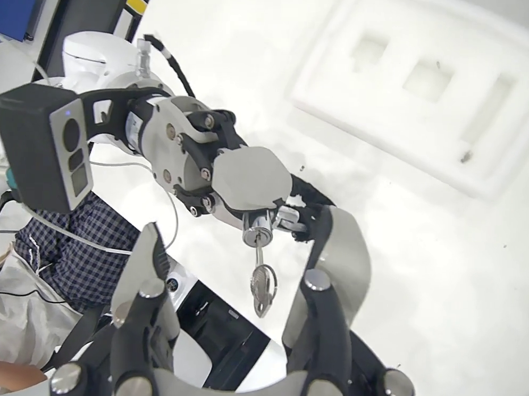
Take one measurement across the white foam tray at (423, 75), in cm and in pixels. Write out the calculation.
Physical size ≈ 21.6 cm
Edge pixels: (395, 155), (471, 5)
Apparent size = √((471 - 395)² + (155 - 5)²) = 168 px
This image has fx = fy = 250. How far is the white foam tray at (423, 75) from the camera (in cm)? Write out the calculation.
Distance = focal length · physical size / apparent size = 250 · 21.6 / 168 = 32.1 cm
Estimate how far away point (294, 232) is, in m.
0.184
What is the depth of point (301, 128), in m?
0.426
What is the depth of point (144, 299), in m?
0.087
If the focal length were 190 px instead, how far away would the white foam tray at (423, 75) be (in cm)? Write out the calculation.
Distance = focal length · physical size / apparent size = 190 · 21.6 / 168 = 24.4 cm
